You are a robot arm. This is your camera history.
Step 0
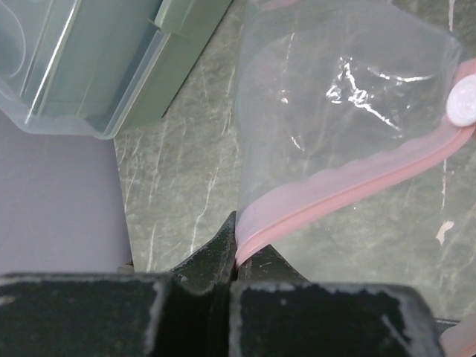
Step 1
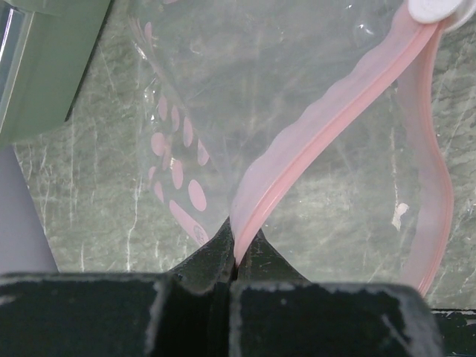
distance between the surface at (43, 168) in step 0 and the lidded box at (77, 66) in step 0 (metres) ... 0.231
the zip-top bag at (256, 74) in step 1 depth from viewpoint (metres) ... 0.345
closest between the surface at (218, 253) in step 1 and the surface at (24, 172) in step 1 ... surface at (218, 253) in step 1
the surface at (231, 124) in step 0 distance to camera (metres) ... 0.469
